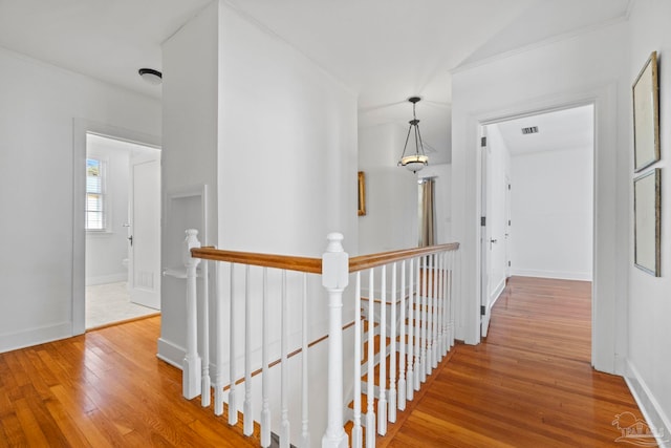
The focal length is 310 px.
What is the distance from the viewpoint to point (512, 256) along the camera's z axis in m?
6.43

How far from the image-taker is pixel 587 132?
191 inches

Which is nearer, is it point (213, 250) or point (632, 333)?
point (213, 250)

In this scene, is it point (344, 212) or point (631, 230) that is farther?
point (344, 212)

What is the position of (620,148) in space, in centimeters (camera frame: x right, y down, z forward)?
(204, -54, 219)

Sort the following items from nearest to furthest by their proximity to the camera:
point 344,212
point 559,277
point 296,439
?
point 296,439 < point 344,212 < point 559,277

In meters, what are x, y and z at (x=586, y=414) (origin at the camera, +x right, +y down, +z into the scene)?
(1.46, 1.11, 1.78)

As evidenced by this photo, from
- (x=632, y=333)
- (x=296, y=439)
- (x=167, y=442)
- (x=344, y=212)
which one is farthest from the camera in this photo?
(x=344, y=212)

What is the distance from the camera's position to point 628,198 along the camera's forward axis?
7.02 feet

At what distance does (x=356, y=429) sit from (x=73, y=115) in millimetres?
3638

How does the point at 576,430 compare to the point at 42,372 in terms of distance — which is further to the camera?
the point at 42,372

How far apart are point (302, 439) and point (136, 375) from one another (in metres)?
1.55

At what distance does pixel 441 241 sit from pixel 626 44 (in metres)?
5.87

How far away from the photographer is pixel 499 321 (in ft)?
11.2

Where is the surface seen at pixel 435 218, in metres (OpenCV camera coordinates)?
(2.53, -0.13, 7.75)

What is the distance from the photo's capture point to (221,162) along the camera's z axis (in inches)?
81.0

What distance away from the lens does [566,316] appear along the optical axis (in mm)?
3592

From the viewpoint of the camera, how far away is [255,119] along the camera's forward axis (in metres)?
2.29

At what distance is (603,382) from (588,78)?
7.27ft

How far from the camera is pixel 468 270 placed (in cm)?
282

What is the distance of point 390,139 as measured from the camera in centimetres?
459

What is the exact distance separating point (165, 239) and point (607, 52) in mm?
3690

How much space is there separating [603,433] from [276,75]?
311 cm
